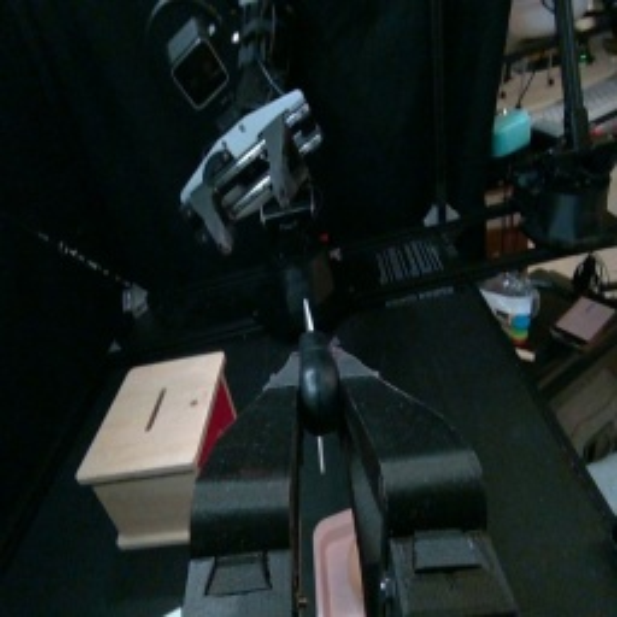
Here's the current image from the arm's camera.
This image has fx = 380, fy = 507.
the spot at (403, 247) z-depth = 785 mm
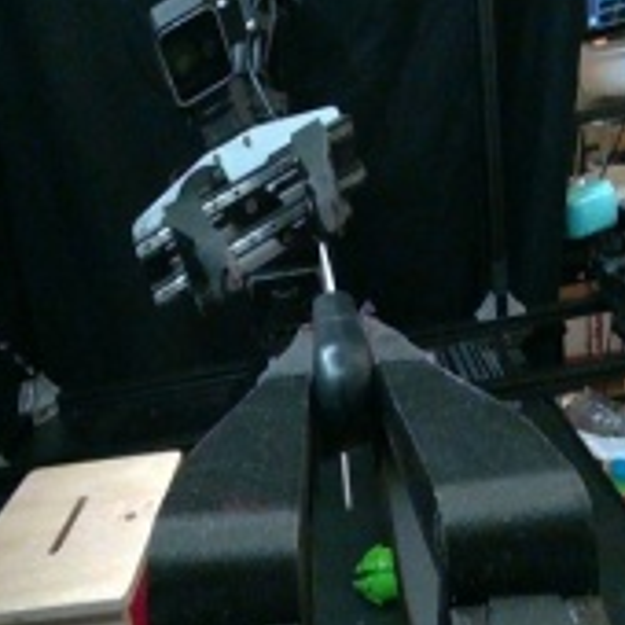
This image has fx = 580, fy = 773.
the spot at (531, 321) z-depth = 816 mm
